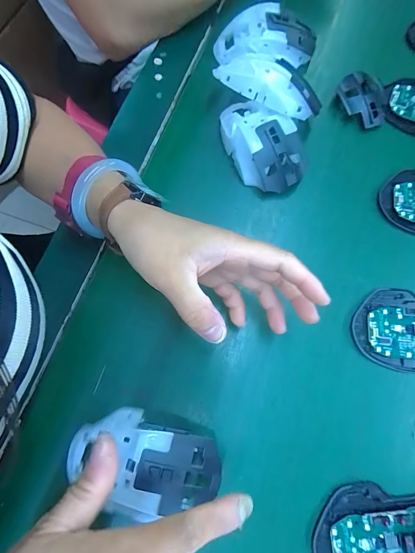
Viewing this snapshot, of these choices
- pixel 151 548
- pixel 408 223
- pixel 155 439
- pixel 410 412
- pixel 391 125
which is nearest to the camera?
pixel 151 548

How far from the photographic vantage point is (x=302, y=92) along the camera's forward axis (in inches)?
12.15

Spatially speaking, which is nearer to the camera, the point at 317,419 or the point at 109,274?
the point at 317,419

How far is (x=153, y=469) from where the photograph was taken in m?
0.222

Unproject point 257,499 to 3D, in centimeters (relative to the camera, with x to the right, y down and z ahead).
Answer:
(4.1, 18.6, 25.7)

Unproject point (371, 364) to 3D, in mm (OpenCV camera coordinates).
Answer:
(151, 81, 281)

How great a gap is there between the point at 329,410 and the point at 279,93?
305 millimetres

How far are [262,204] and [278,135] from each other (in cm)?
9.4

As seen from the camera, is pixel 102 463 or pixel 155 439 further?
pixel 155 439

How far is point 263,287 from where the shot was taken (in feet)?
0.814

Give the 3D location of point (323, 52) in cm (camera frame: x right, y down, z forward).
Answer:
(14.4, -27.6, 37.9)

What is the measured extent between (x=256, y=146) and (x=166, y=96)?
13.8 cm

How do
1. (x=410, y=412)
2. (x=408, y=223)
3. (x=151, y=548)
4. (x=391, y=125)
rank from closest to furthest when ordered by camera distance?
(x=151, y=548), (x=410, y=412), (x=408, y=223), (x=391, y=125)

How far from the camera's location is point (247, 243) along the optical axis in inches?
8.08

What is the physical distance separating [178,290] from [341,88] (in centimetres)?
31.8

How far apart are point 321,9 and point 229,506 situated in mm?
556

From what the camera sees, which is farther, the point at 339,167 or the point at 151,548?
the point at 339,167

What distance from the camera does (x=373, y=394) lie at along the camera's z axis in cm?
27.8

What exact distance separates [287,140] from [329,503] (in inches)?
12.86

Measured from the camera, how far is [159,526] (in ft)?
0.528

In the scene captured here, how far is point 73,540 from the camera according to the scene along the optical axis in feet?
0.495

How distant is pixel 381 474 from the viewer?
25.9cm

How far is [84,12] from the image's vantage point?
0.339 metres
